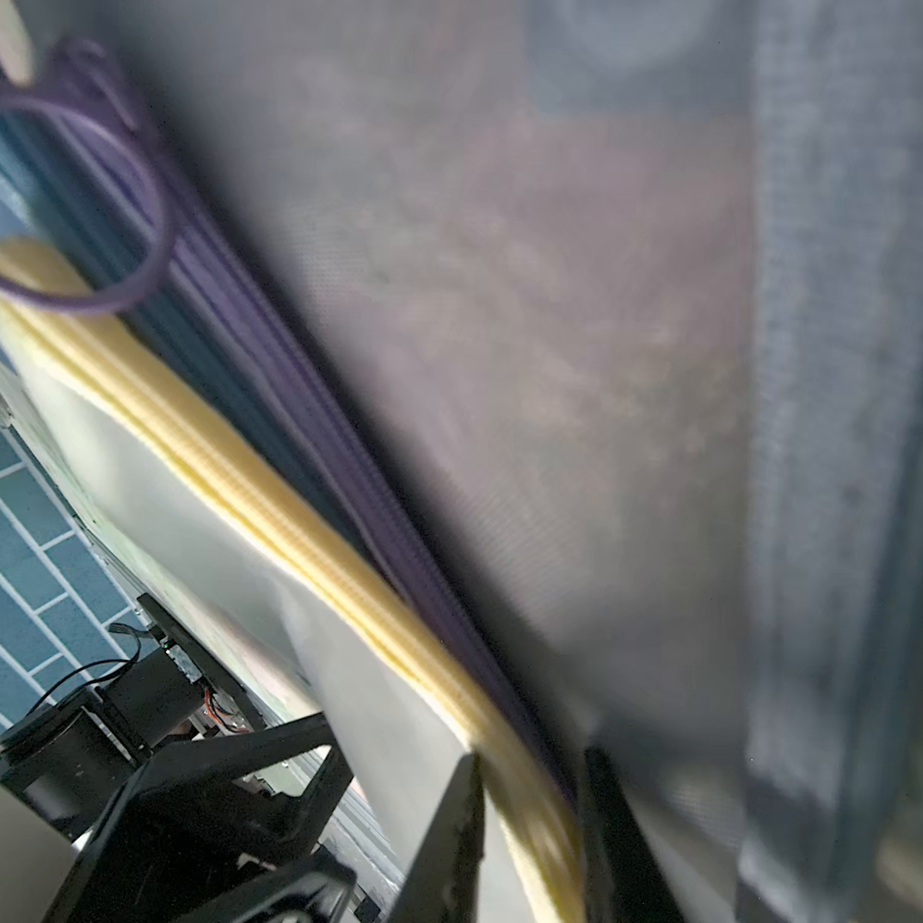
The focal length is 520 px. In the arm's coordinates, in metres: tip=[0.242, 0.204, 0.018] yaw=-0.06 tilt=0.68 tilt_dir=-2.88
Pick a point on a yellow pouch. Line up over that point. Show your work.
Yellow pouch: at (90, 354)
Going straight down, the gripper lands at: (522, 773)
Offset right in the picture ≈ -0.053 m
Offset up in the picture ≈ 0.069 m
Picture right, in the arm's axes = (cos(yaw), sin(yaw)) = (cos(-0.06), sin(-0.06)) = (0.998, -0.060)
Picture up, in the arm's axes = (-sin(yaw), cos(yaw)) = (0.060, 0.998)
Move = offset right × picture right + offset up × picture up = -0.053 × (0.998, -0.060) + 0.069 × (0.060, 0.998) = (-0.049, 0.072) m
Target = tip + move = (0.242, 0.204) + (-0.049, 0.072) = (0.193, 0.276) m
Distance to move = √((-0.049)² + 0.072²) = 0.087 m
Lined up before moving (within 0.02 m)? 0.087 ≥ 0.02, so no
